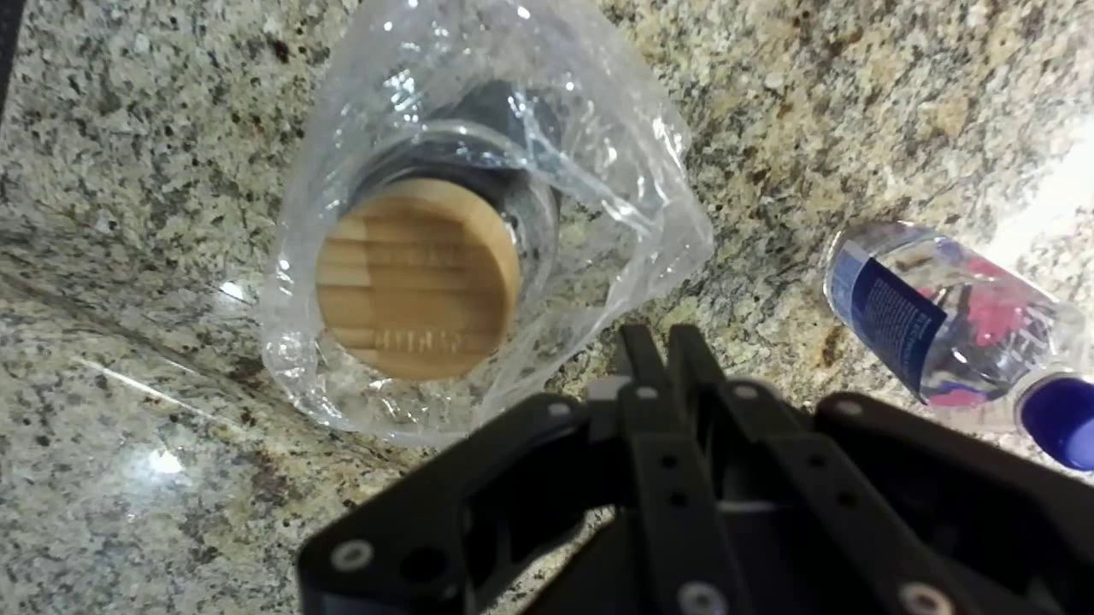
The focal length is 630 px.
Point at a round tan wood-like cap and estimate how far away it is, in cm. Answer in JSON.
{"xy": [420, 267], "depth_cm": 15.2}
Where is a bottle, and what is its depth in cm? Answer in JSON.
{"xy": [974, 336], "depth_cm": 26.3}
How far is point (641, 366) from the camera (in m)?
0.144
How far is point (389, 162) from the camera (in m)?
0.182
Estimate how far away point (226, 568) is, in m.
0.338
